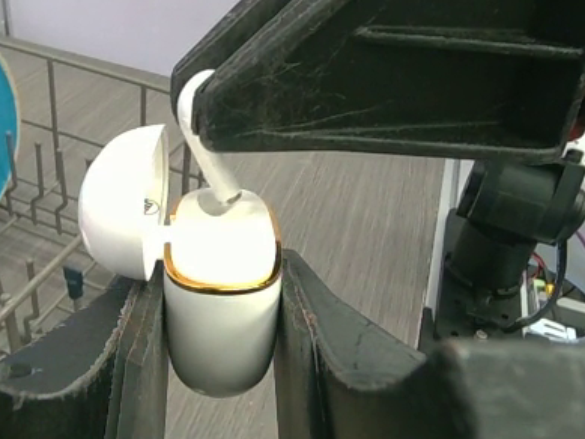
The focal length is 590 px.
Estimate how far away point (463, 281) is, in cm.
52.2
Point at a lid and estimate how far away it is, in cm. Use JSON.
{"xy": [121, 217], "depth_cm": 10.2}
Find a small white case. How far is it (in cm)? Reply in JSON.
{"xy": [221, 352], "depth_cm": 11.0}
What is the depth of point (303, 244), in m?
0.568
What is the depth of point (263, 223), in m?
0.120
